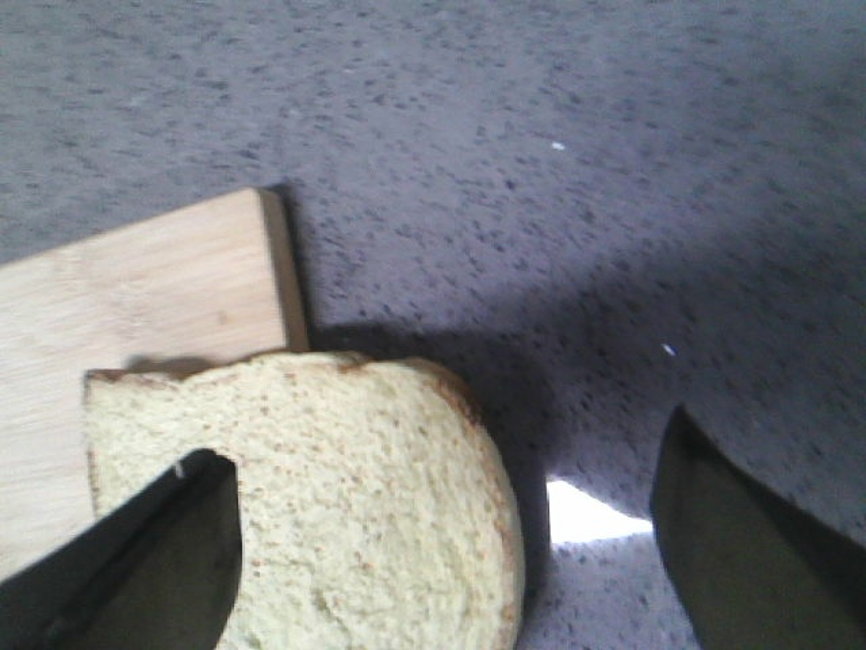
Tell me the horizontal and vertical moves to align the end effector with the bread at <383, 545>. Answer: 17 mm left and 63 mm down.
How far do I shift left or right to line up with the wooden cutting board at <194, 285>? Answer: 88 mm left.
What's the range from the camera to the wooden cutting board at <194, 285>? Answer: 240 mm.
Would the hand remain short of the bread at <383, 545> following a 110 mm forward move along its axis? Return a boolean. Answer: False
